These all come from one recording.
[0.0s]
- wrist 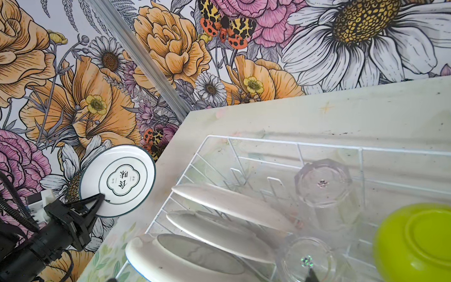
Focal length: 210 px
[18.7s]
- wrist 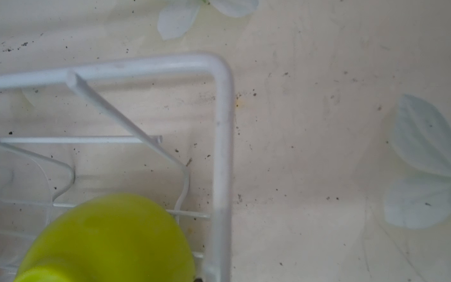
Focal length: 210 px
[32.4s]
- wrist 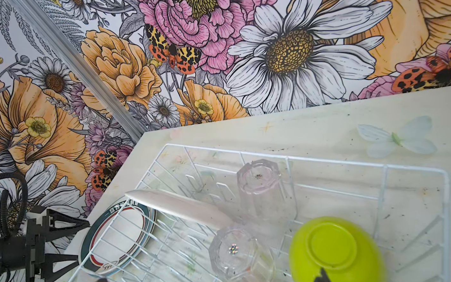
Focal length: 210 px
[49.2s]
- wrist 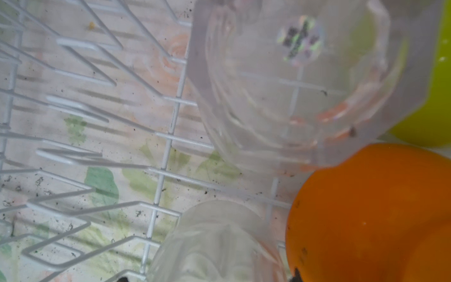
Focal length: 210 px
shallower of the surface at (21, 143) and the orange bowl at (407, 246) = orange bowl at (407, 246)
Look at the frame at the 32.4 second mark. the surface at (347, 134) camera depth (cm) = 44.7
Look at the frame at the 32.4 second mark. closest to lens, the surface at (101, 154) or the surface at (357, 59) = surface at (357, 59)
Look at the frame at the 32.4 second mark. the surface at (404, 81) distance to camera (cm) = 46.7
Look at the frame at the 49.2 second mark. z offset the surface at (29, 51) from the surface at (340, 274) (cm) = 9.6
